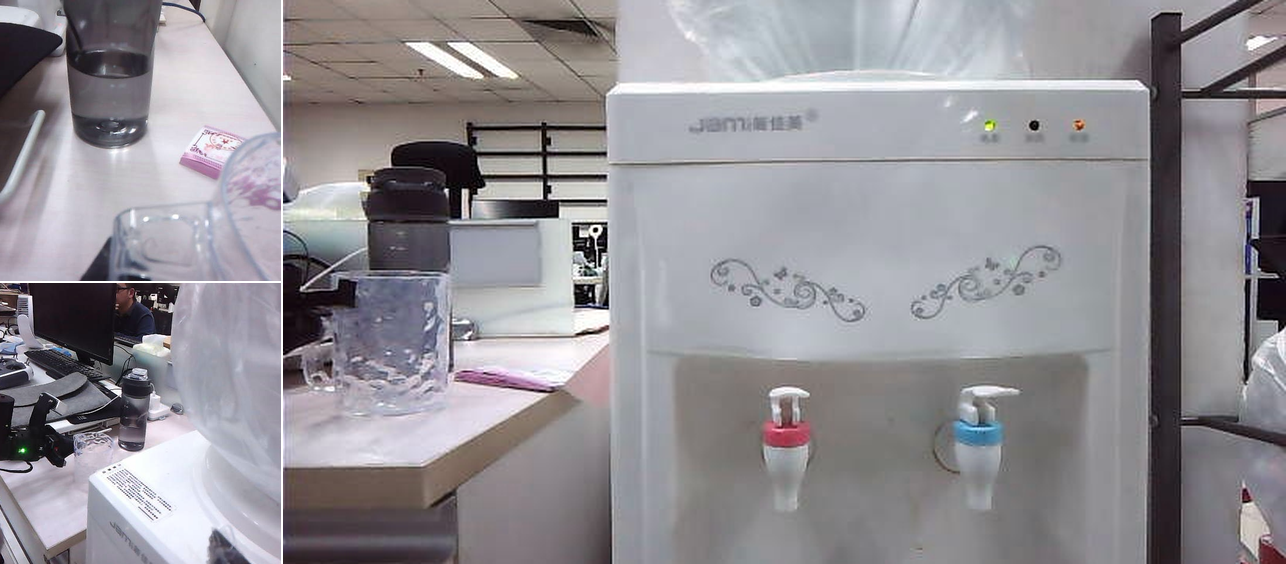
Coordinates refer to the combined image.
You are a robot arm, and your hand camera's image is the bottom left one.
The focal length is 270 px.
What's the spacing between the jaw tips and the mug at column 91, row 455? In mm, please.
Approximately 417 mm
